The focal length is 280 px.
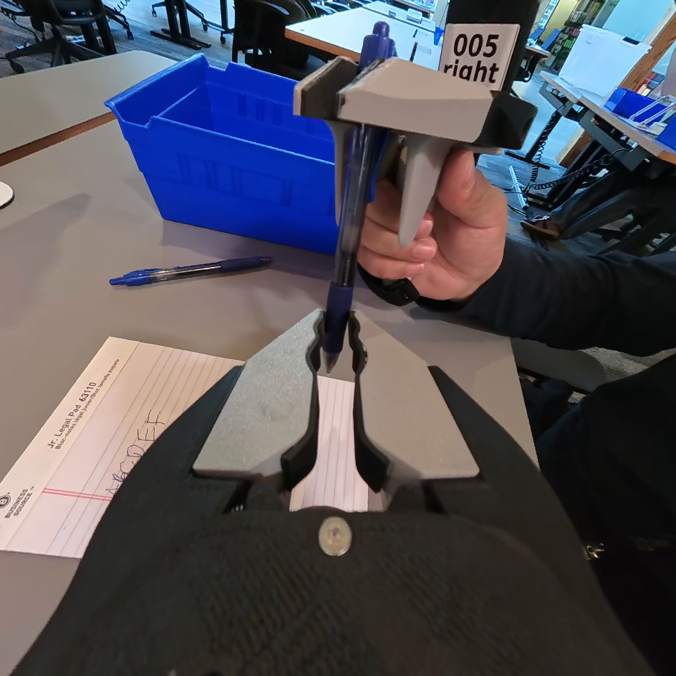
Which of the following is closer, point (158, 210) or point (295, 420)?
point (295, 420)

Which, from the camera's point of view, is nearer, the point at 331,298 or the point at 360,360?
the point at 360,360

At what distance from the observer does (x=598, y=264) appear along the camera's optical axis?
12.48 inches

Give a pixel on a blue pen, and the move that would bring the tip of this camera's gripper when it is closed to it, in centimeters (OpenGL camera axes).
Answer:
[345, 219], offset (0.3, 3.2, 4.2)

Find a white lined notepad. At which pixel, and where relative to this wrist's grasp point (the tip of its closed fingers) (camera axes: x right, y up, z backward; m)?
(110, 420), offset (-0.147, -0.068, -0.031)

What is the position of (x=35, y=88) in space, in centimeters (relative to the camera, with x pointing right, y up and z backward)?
(-44.8, 36.9, -41.9)

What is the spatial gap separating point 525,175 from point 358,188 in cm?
400.2

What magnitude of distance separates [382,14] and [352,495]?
3897 mm

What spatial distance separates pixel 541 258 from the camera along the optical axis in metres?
0.291

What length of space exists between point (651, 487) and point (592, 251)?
9.347 feet

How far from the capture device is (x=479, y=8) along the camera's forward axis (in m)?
0.149

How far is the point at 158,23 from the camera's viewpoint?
3334mm

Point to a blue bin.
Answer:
(226, 175)

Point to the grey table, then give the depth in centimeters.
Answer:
(91,234), 27.5 centimeters

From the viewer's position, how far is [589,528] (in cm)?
29.7

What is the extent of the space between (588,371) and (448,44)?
57.3 cm

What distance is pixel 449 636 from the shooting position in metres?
0.040

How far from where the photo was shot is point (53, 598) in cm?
13.5

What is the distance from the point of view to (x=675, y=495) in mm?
248

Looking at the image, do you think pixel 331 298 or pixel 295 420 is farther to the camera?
pixel 331 298

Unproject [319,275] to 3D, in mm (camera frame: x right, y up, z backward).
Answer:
(-20, 68, -308)
